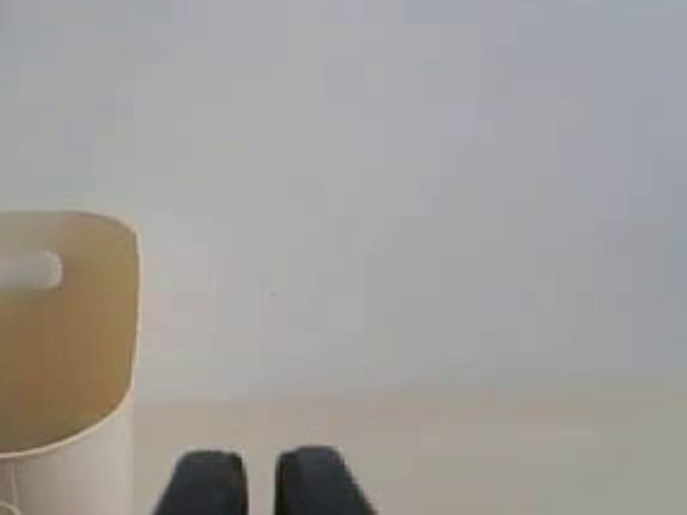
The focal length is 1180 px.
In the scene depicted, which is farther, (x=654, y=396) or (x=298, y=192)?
(x=654, y=396)

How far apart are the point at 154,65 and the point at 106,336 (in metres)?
0.17

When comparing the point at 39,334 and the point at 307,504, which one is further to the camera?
the point at 39,334

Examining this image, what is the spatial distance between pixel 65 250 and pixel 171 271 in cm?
6.7

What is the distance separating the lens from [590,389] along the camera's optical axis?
2.602 feet

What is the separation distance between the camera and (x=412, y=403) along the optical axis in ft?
2.54

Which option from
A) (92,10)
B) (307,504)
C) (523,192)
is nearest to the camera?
(307,504)

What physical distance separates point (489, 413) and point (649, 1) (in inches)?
10.62

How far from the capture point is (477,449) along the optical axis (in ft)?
2.40

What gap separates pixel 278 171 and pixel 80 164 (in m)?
0.12

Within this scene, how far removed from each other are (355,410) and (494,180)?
17.2cm

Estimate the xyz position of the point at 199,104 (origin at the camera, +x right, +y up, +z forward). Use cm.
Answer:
(-8.3, 8.8, 67.3)

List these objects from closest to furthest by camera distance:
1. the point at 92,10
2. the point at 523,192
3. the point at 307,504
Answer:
the point at 307,504
the point at 92,10
the point at 523,192

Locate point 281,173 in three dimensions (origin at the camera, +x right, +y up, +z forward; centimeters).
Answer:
(-3.7, 5.0, 69.9)

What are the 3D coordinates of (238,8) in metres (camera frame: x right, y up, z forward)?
(-0.059, 0.139, 0.651)

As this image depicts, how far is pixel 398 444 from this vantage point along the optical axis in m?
0.73

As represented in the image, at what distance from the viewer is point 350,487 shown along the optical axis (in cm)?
10.6

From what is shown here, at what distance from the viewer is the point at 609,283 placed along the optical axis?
76.5 centimetres

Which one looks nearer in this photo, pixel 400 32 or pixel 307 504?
pixel 307 504

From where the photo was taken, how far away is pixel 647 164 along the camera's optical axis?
730 mm

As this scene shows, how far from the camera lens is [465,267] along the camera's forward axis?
745mm

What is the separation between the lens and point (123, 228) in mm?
669

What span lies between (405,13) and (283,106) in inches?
3.43
